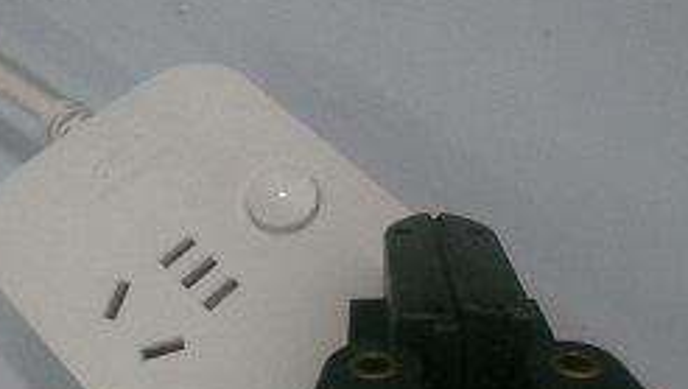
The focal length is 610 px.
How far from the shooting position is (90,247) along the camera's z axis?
0.12 m

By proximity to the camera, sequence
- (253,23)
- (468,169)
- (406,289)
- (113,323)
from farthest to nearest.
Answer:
(253,23) > (468,169) > (113,323) > (406,289)

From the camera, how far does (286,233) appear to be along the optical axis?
121 millimetres

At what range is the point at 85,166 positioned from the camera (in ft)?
0.42

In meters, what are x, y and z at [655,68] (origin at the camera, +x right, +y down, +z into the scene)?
(0.096, -0.038, 0.184)

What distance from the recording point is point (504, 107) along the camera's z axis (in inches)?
6.93

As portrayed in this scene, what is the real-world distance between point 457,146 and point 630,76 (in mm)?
61

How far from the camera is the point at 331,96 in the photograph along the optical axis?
7.01 inches

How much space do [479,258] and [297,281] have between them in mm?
43

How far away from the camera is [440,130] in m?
0.17

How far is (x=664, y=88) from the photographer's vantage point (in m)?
0.18

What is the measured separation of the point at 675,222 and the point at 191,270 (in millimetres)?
124

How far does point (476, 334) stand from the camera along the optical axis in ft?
0.23

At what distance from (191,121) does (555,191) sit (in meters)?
0.10

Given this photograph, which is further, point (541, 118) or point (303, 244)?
point (541, 118)

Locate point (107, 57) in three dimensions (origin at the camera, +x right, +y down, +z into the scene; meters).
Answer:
(-0.070, -0.040, 0.185)

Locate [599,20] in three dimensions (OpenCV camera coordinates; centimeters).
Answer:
(8.2, -5.5, 19.4)

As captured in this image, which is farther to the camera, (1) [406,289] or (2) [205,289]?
(2) [205,289]

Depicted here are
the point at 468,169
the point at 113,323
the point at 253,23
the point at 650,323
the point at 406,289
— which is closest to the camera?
the point at 406,289

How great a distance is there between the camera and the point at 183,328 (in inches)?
4.38

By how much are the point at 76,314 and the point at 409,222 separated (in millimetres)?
64

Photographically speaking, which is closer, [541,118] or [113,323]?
[113,323]

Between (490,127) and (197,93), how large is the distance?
8.2cm
